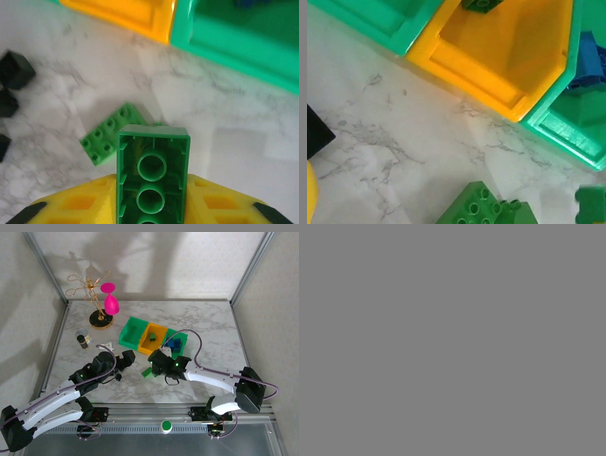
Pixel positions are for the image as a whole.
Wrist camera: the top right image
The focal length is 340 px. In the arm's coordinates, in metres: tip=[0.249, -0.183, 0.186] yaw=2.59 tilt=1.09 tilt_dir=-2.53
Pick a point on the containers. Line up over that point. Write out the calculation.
Containers: pixel (465, 72)
Going straight down, the gripper lands at: (324, 204)
Offset right in the image ≈ 0.080 m
Offset up in the image ≈ 0.107 m
Image right, in the arm's axes = (cos(yaw), sin(yaw)) = (cos(2.59), sin(2.59)) = (-0.852, 0.524)
Image up, in the arm's axes = (-sin(yaw), cos(yaw)) = (-0.524, -0.852)
Move = offset right × image right + offset up × image up = 0.080 × (-0.852, 0.524) + 0.107 × (-0.524, -0.852) = (-0.124, -0.049) m
Target = tip + move = (0.249, -0.183) + (-0.124, -0.049) = (0.125, -0.232) m
Length of the move = √((-0.124)² + (-0.049)²) = 0.133 m
Lined up to begin with (within 0.02 m)? 0.133 ≥ 0.02, so no
